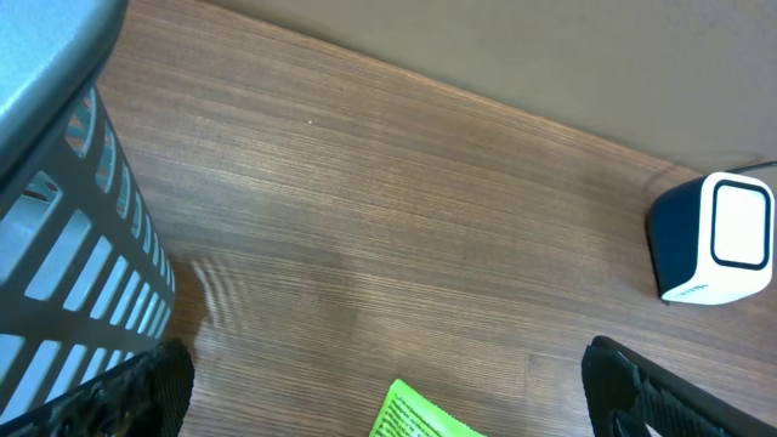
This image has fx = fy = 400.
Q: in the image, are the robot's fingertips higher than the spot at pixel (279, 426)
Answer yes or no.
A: Yes.
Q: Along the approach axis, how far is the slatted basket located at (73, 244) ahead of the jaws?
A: That'd be 40 millimeters.
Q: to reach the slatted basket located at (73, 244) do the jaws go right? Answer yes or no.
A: no
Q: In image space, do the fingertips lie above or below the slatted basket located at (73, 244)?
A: In the image, the fingertips are below the slatted basket located at (73, 244).
